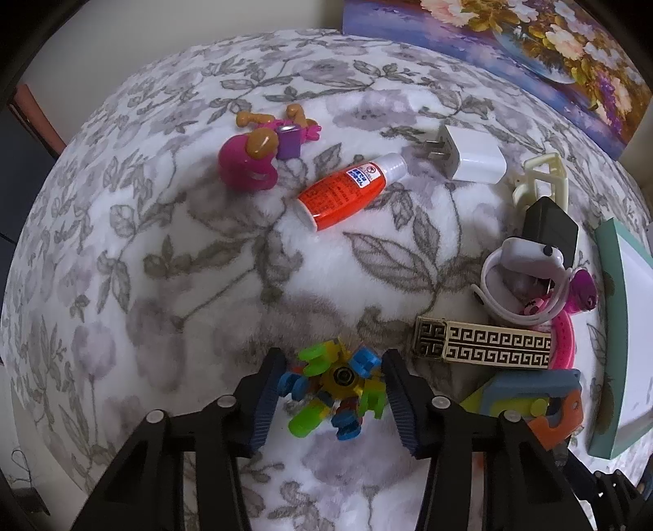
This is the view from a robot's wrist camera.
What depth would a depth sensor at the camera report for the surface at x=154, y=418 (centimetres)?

6.1 cm.

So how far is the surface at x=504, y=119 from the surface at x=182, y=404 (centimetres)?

37.1 cm.

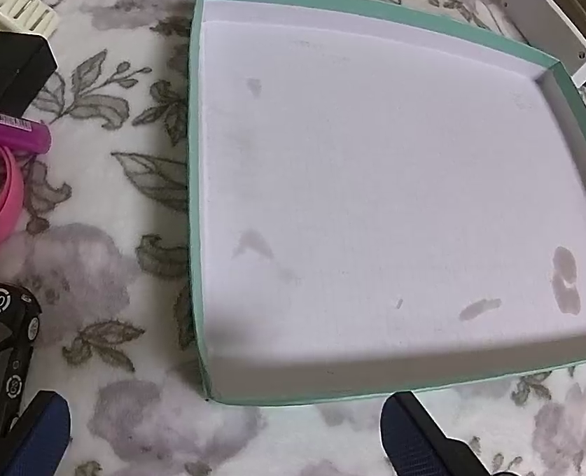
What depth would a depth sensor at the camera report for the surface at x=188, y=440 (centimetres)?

15.2 cm.

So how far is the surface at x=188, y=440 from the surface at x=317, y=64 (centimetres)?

21.5 cm.

